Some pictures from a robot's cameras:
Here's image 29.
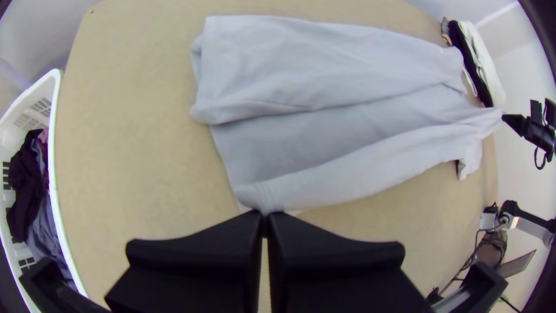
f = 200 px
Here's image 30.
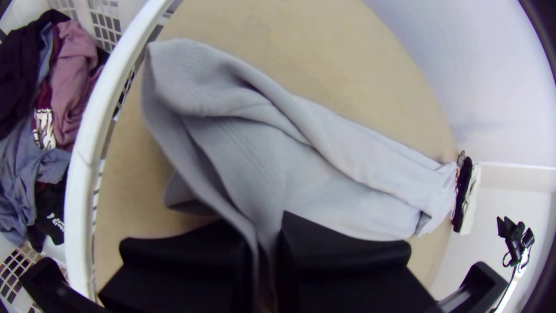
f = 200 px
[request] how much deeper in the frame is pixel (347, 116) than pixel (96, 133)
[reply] 3.6 inches
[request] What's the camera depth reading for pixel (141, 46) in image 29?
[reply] 7.9 inches
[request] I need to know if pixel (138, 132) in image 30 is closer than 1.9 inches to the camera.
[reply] no
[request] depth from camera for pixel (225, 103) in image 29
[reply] 7.5 inches
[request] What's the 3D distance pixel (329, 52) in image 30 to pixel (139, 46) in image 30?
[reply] 7.3 inches
